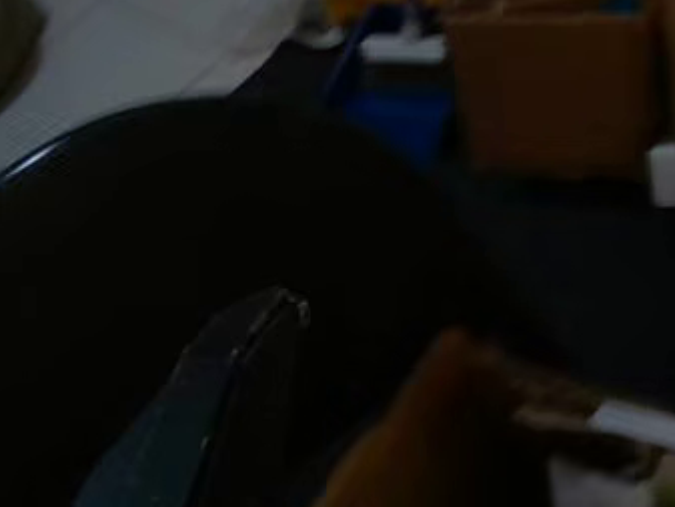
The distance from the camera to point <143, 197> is 36 cm.
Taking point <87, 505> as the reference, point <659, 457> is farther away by 27 cm.
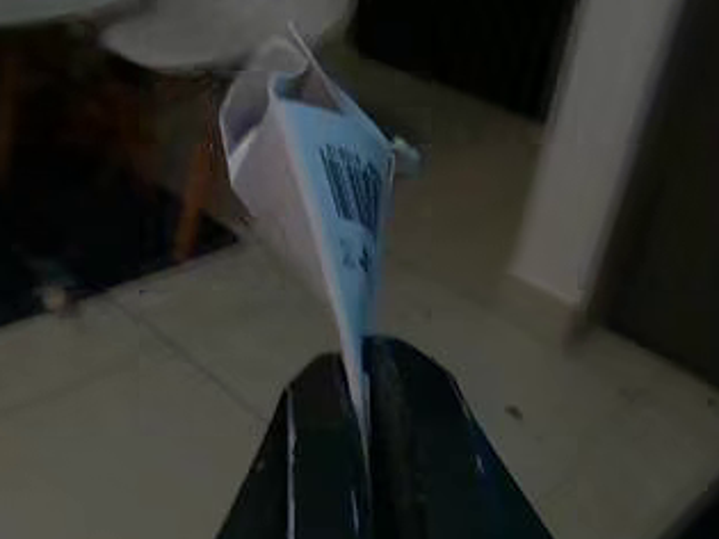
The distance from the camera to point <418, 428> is 9 cm.
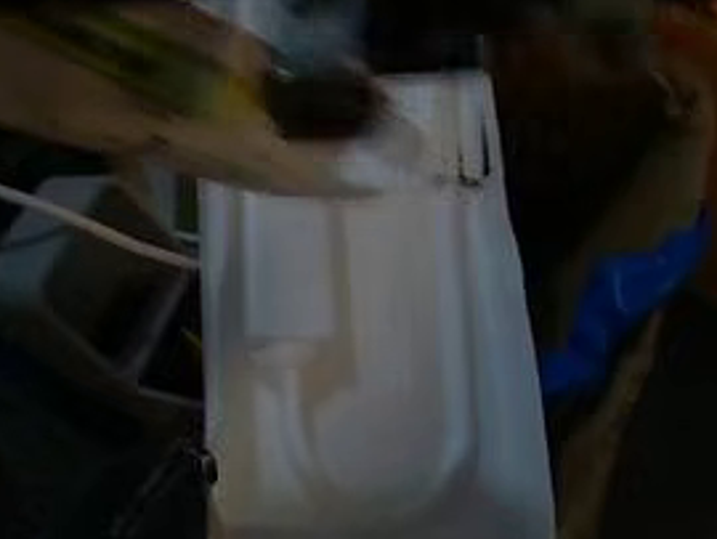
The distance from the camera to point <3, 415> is 31 cm.
